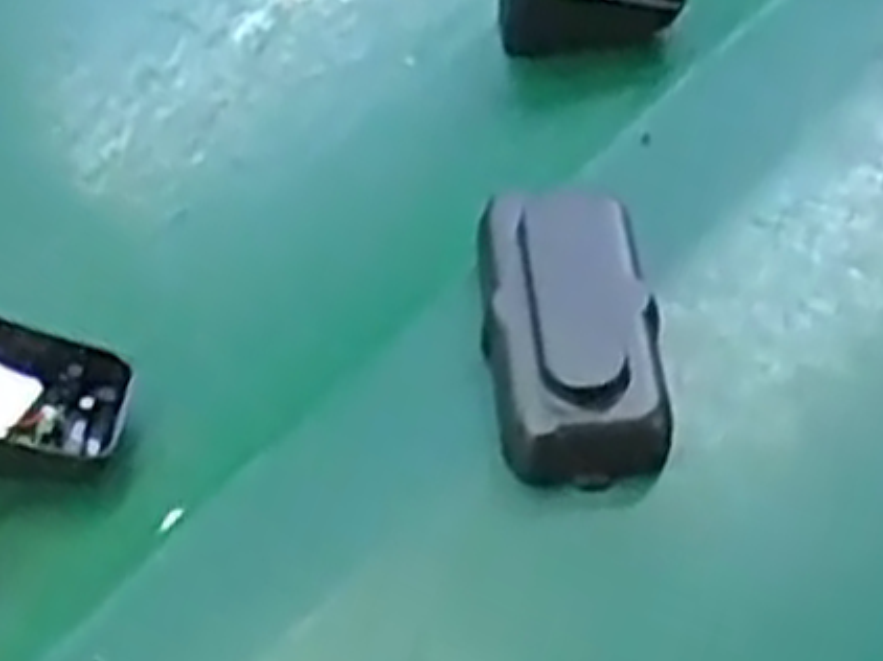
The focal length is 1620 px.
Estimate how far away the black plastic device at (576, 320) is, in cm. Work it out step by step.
Edge pixels: (549, 190), (592, 489)
True size ≈ 9.4 cm
Size in the image = √((592 − 549)² + (489 − 190)²) = 302 px
Distance from the camera = focal length × true size / size in the image = 1620 × 9.4 / 302 = 50.4 cm
